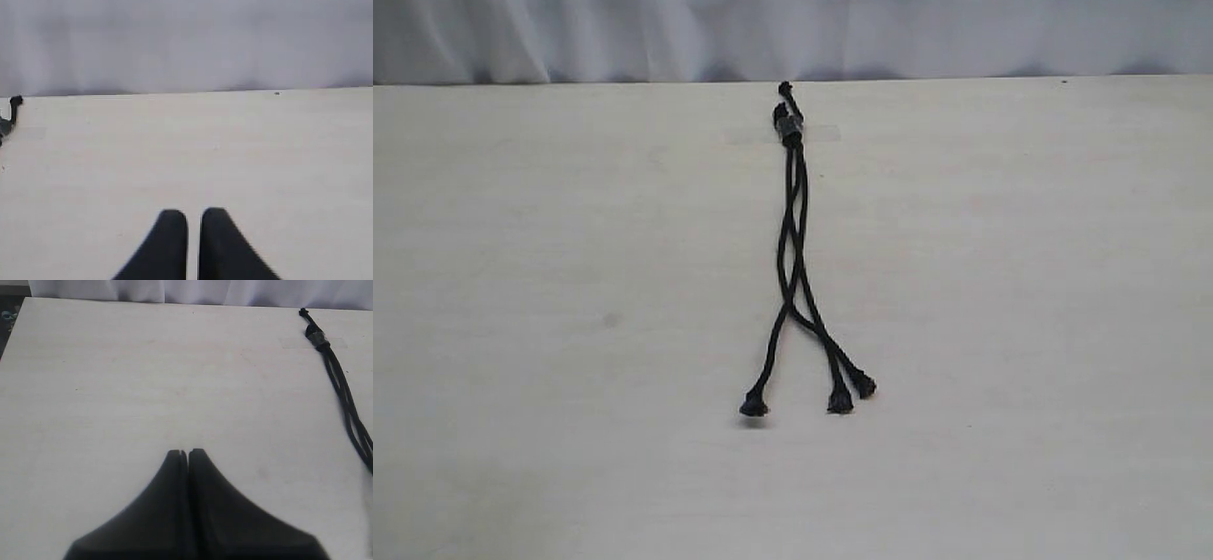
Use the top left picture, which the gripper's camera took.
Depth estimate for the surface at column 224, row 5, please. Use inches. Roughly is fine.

27 inches

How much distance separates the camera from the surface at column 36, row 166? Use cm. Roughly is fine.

58 centimeters

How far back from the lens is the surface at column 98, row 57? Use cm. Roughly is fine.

71 centimeters

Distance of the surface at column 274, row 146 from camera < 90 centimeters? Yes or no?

yes

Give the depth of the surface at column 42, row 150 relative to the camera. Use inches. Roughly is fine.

24 inches

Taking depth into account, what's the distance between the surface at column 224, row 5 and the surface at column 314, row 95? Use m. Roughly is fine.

0.19 meters

